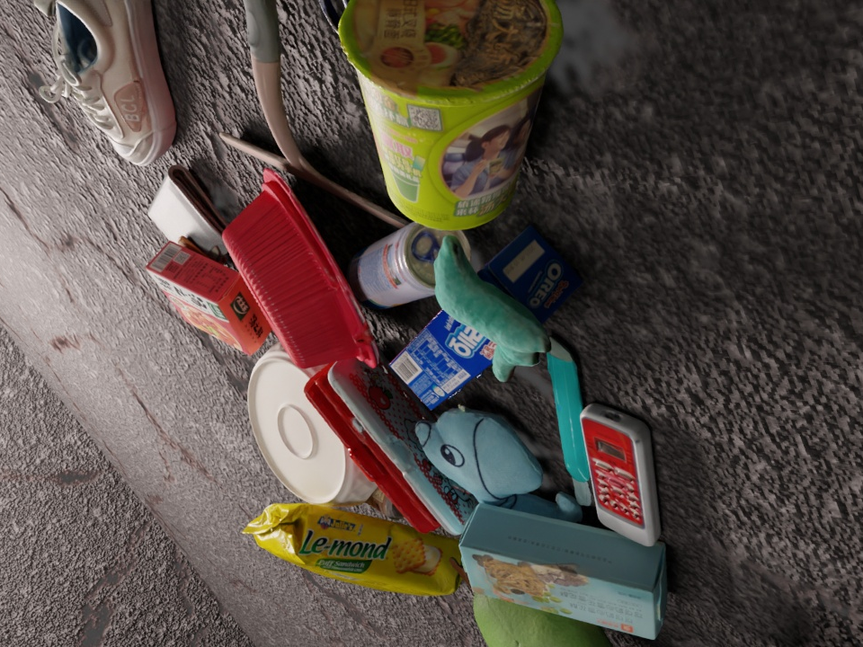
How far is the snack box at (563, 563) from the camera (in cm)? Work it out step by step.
Edges: (459, 542), (666, 594)
Physical size ≈ 18.4 cm
Apparent size = sqrt((666 - 459)^2 + (594 - 542)^2) = 213 px
Focal length ≈ 820 px
Distance from the camera = focal length * physical size / apparent size = 820 * 18.4 / 213 = 70.8 cm
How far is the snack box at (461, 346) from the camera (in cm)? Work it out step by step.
Edges: (408, 388), (557, 252)
Physical size ≈ 15.0 cm
Apparent size = sqrt((557 - 408)^2 + (388 - 252)^2) = 202 px
Distance from the camera = focal length * physical size / apparent size = 820 * 15.0 / 202 = 60.9 cm
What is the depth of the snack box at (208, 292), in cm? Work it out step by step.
Edges: (147, 263), (271, 330)
Physical size ≈ 15.5 cm
Apparent size = sqrt((271 - 147)^2 + (330 - 263)^2) = 141 px
Distance from the camera = focal length * physical size / apparent size = 820 * 15.5 / 141 = 90.1 cm
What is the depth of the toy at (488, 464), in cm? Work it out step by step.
Edges: (460, 407), (576, 522)
Physical size ≈ 14.7 cm
Apparent size = sqrt((576 - 460)^2 + (522 - 407)^2) = 163 px
Distance from the camera = focal length * physical size / apparent size = 820 * 14.7 / 163 = 74.0 cm
